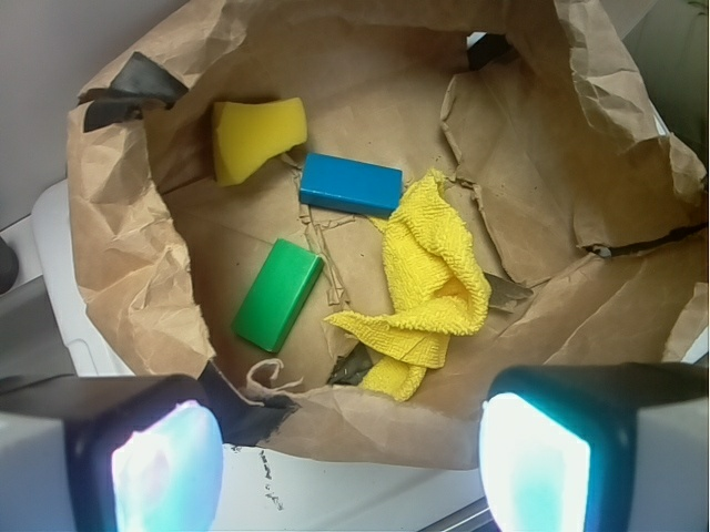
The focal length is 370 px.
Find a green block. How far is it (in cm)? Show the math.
Pixel: (272, 305)
Endpoints: (253, 342), (302, 248)
Apparent size = √((302 - 253)² + (342 - 248)²) = 106 px
Physical size ≈ 6.2 cm
Depth = focal length · physical size / apparent size = 370 · 6.2 / 106 = 21.6 cm
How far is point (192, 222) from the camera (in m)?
0.233
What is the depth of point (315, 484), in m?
0.211
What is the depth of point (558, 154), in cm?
23.4
